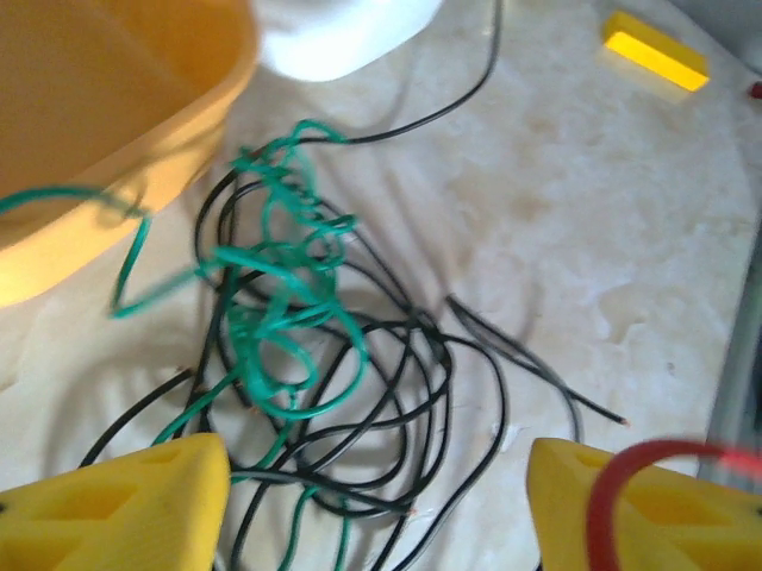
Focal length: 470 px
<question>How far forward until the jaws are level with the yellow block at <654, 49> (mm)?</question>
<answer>343 mm from the fingertips.</answer>
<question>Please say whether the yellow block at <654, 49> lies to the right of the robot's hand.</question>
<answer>Yes</answer>
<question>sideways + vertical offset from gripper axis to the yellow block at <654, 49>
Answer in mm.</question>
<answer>The gripper should go 218 mm to the right and 82 mm up.</answer>
